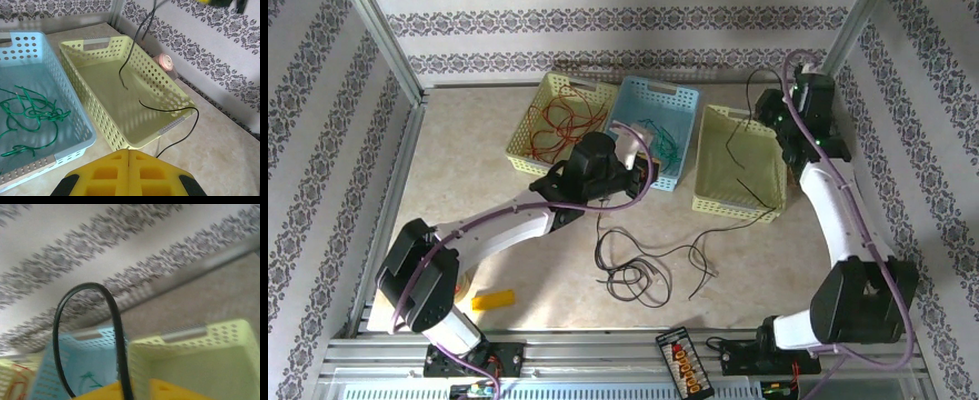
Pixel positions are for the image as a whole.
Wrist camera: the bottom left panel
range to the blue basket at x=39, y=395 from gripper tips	39 centimeters
